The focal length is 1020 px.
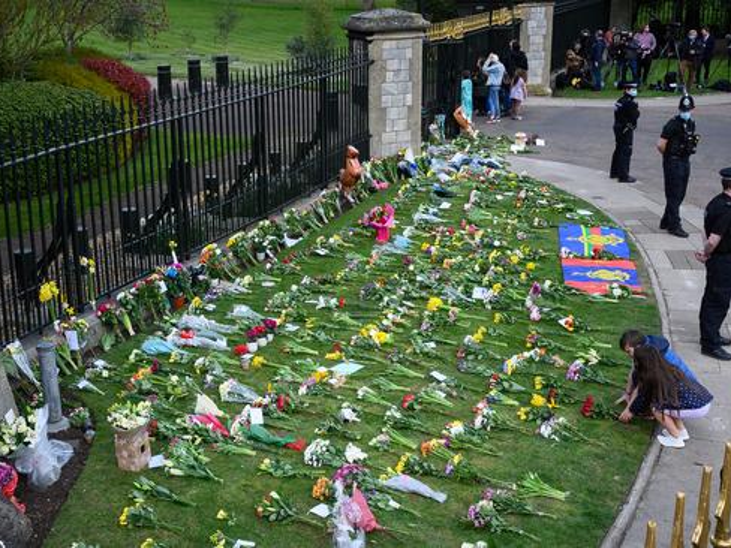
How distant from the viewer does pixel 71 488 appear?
740 cm

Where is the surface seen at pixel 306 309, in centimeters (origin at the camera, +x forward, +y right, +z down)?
(1103, -64, 38)

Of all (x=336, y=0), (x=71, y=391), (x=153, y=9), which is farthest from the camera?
(x=336, y=0)

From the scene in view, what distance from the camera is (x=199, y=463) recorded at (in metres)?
7.58

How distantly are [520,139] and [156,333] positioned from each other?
38.4ft

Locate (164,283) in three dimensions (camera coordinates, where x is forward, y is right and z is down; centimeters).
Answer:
(1070, -210, 10)

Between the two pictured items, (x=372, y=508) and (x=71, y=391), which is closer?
(x=372, y=508)

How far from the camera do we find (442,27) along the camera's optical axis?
70.7 feet

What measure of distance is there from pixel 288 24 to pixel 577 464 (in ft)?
135

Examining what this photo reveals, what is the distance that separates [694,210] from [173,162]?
844cm

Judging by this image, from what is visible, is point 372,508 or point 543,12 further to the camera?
point 543,12

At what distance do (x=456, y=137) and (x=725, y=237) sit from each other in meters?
12.1

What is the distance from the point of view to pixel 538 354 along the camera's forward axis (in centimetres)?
969

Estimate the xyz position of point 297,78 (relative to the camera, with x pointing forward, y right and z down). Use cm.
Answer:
(1456, -97, -279)

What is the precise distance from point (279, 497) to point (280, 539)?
1.24ft

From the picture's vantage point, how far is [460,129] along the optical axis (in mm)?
21551

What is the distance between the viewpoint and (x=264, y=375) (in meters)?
9.41

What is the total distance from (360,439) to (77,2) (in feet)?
47.0

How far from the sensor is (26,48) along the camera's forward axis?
19.1 m

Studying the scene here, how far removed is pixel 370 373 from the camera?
9.39m

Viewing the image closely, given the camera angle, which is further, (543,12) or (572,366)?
(543,12)

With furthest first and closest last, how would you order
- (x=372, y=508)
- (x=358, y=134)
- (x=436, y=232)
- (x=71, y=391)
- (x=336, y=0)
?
(x=336, y=0), (x=358, y=134), (x=436, y=232), (x=71, y=391), (x=372, y=508)

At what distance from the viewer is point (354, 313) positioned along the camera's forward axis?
10917 millimetres
